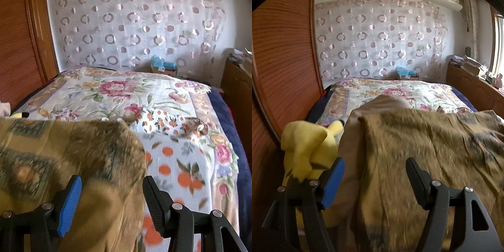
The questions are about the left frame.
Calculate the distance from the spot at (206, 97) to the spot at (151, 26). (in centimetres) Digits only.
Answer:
110.8
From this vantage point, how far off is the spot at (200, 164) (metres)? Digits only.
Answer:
0.264
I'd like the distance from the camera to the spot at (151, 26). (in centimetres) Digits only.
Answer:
144.5
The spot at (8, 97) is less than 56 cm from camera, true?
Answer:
No
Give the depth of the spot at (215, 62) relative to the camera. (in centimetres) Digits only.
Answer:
152.9
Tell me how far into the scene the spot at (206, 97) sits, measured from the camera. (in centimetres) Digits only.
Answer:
105.6
